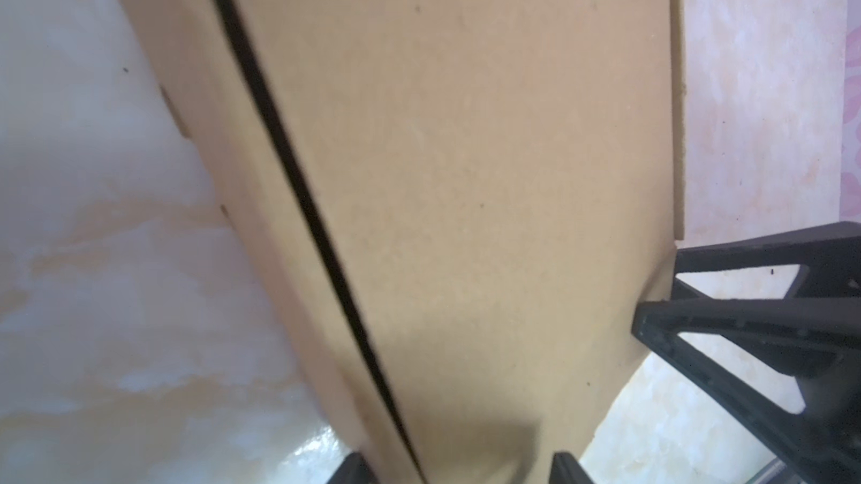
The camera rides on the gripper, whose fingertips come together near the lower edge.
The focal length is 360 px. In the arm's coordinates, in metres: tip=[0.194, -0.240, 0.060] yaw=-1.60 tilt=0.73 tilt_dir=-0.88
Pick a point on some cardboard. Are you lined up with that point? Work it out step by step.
Cardboard: at (469, 75)
Spot straight below the gripper: (454, 476)
Error right in the image ≈ -0.010 m, ignoring height (the point only appears right of the landing spot because of the viewpoint)
Error up in the image ≈ 0.088 m
Image right, in the arm's axes = (cos(yaw), sin(yaw)) = (cos(-1.60), sin(-1.60)) = (-0.029, -1.000)
Image up, in the arm's axes = (-sin(yaw), cos(yaw)) = (1.000, -0.029)
Move = error right × image right + error up × image up = -0.010 × (-0.029, -1.000) + 0.088 × (1.000, -0.029) = (0.088, 0.007) m
Target = tip + move = (0.194, -0.240) + (0.088, 0.007) = (0.282, -0.233) m
Distance to move = √(0.088² + 0.007²) = 0.088 m
Lined up (within 0.02 m)? 0.088 ≥ 0.02, so no
